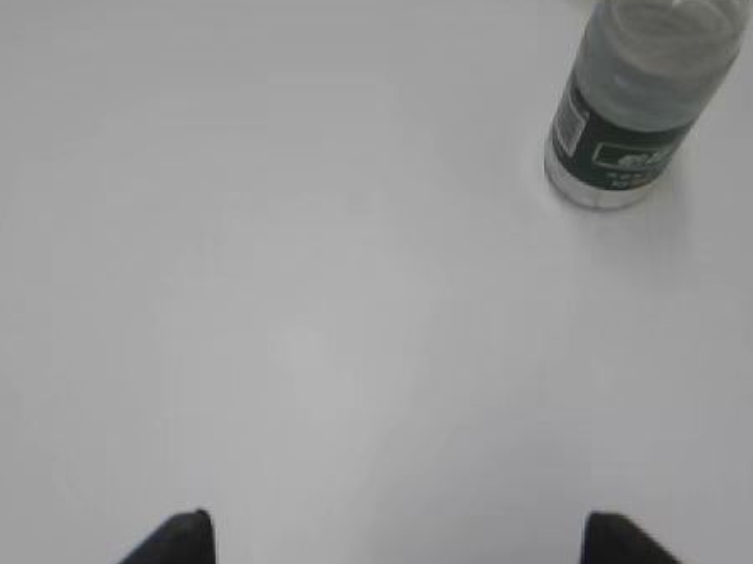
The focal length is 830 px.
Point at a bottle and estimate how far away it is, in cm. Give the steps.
Location: (662, 39)
Endpoints: (577, 59), (705, 105)
Apparent size = sqrt((705 - 577)^2 + (105 - 59)^2) = 136 px
Real size ≈ 5.4 cm
Distance = focal length * real size / apparent size = 830 * 5.4 / 136 = 33.0 cm
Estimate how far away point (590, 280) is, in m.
0.402
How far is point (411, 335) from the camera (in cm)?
39.6
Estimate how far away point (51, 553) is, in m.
0.368
